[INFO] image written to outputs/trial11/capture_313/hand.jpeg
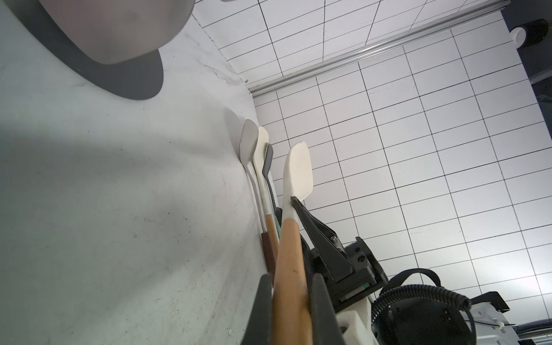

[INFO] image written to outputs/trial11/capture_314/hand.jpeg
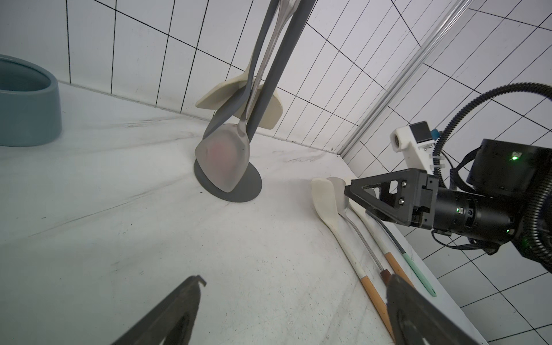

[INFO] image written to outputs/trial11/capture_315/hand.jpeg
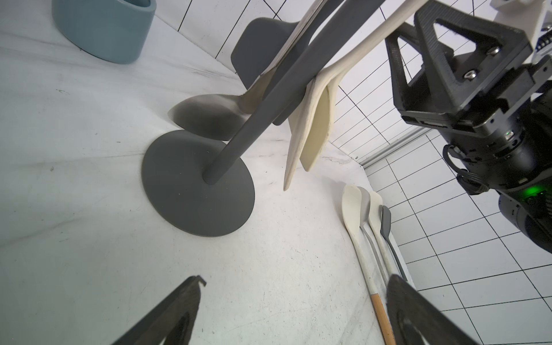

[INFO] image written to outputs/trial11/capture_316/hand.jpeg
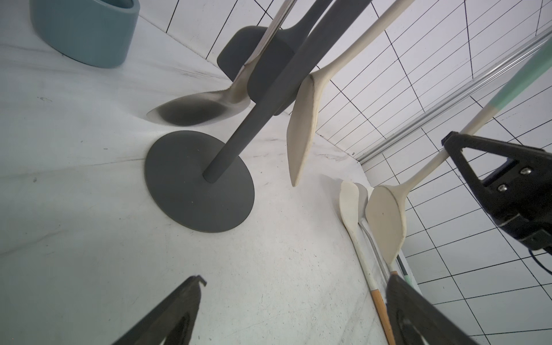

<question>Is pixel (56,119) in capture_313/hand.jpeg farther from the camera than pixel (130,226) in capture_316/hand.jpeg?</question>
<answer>no</answer>
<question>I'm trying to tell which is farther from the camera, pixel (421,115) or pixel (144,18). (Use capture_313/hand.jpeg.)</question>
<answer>pixel (421,115)</answer>
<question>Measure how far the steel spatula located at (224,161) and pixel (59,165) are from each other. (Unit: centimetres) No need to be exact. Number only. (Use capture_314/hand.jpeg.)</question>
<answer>20</answer>
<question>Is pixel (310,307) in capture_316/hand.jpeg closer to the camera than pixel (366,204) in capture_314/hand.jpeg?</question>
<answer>yes</answer>
